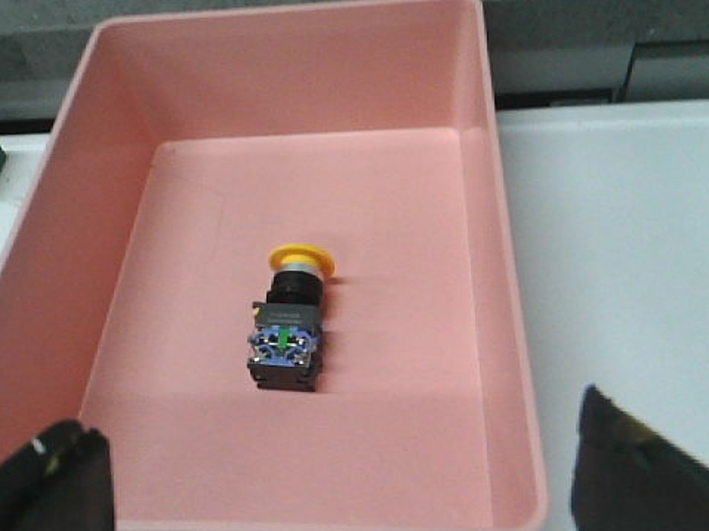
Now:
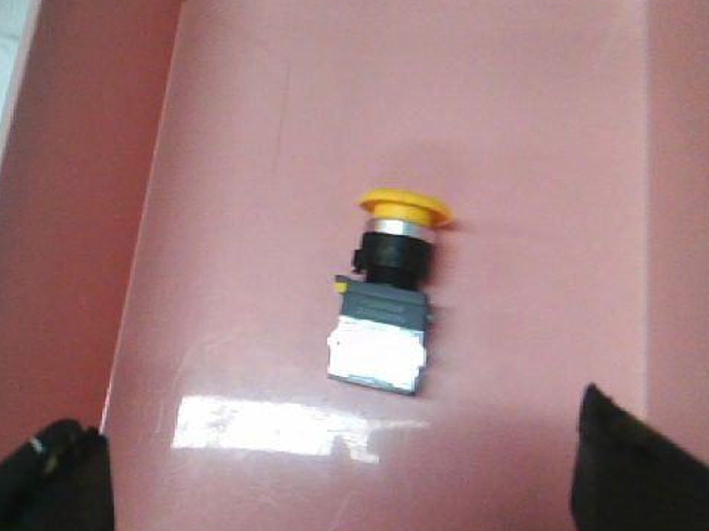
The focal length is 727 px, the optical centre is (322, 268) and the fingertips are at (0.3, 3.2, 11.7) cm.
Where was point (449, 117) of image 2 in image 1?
[335, 217]
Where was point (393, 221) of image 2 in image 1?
[294, 265]
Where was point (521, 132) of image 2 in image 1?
[384, 222]
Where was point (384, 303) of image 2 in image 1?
[287, 312]
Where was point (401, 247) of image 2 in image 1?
[300, 279]
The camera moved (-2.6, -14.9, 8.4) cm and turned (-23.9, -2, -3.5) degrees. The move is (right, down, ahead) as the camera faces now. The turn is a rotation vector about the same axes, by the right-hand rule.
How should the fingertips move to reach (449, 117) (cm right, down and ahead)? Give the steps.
Same point in image 1: (335, 217)
Lens distortion: small
With the camera's turn undone = (335, 217) rotated by (23.9, 2, 3.5) degrees = (378, -115)
Parallax in y = -115 - 117 = -232 px
Pixels from centre = -115 - 268 = -383 px
Depth = (focal length × move down - pixels from centre × move ahead) / parallax = (727 × (-14.9) - (-383) × 8.4) / (-232) = (-10832.3 - (-3217.2)) / (-232) = -7615.1 / (-232) = 32.8 cm
Right of the camera = (x - centre x) × depth / focal length = (449 - 322) × 32.8 / 727 = 5.7 cm
Down from the camera = (y - centre y) × depth / focal length = (117 - 268) × 32.8 / 727 = -6.8 cm
From the fingertips = (right, down, depth) - fingertips = (5.7, -6.8, 32.8) - (0.3, 3.2, 11.7) = (5.4, -10.0, 21.1) cm
Is that point where the fingertips would close? no
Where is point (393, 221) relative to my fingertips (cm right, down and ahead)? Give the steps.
Same point in image 1: (294, 265)
Lens distortion: small
With the camera's turn undone = (294, 265) rotated by (23.9, 2, 3.5) degrees = (329, -59)
Parallax in y = -59 - 221 = -280 px
Pixels from centre = -59 - 268 = -327 px
Depth = (focal length × move down - pixels from centre × move ahead) / parallax = (727 × (-14.9) - (-327) × 8.4) / (-280) = (-10832.3 - (-2746.8)) / (-280) = -8085.5 / (-280) = 28.9 cm
Right of the camera = (x - centre x) × depth / focal length = (393 - 322) × 28.9 / 727 = 2.8 cm
Down from the camera = (y - centre y) × depth / focal length = (221 - 268) × 28.9 / 727 = -1.9 cm
From the fingertips = (right, down, depth) - fingertips = (2.8, -1.9, 28.9) - (0.3, 3.2, 11.7) = (2.5, -5.1, 17.2) cm
Is that point where the fingertips would close? no
